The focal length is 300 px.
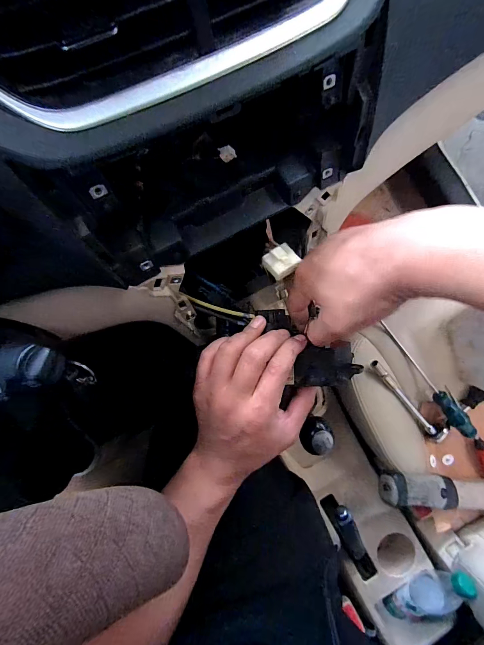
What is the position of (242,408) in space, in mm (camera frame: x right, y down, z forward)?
(1, 77, 270)

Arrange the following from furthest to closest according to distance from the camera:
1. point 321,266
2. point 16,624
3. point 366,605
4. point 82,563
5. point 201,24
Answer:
1. point 366,605
2. point 321,266
3. point 201,24
4. point 82,563
5. point 16,624

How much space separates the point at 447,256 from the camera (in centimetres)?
18.3

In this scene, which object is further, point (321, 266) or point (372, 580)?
point (372, 580)

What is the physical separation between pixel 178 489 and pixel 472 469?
0.618 meters

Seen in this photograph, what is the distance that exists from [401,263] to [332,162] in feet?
0.515

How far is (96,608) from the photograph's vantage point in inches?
4.27

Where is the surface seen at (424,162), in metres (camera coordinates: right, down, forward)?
(0.499, -0.439, 0.821)

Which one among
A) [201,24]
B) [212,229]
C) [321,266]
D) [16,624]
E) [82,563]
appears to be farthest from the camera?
[212,229]

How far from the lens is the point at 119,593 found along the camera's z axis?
119 millimetres

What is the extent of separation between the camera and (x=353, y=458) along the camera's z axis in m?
0.626

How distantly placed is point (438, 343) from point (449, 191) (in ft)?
1.660

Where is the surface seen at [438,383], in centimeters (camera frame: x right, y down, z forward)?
(37.3, 11.5, 57.0)

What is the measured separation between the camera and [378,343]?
553mm

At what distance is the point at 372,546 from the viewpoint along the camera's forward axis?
1.865ft

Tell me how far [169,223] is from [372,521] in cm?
64.5

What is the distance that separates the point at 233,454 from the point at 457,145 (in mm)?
1596

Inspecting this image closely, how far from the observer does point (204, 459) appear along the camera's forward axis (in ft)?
1.012

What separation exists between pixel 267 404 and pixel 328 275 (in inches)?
4.91

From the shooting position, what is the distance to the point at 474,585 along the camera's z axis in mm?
487

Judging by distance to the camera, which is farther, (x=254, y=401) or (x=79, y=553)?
(x=254, y=401)

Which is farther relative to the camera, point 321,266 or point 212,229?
point 212,229

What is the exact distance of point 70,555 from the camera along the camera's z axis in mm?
106
